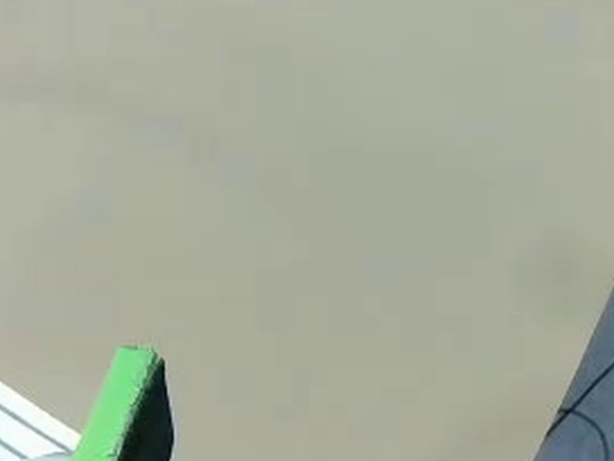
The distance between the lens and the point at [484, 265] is 65 centimeters.
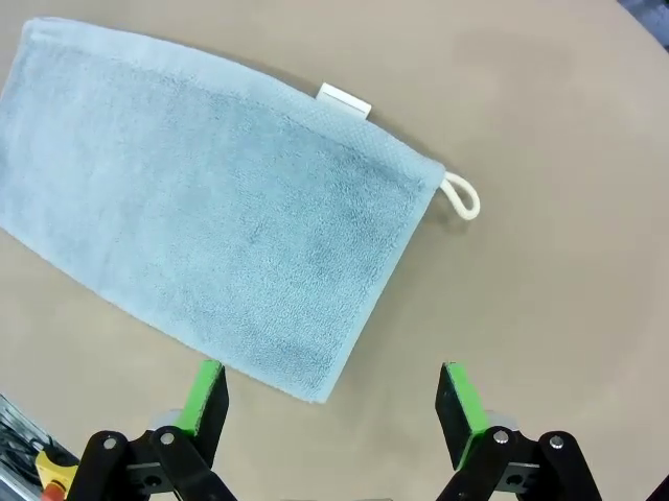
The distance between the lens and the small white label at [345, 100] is 20 centimeters.
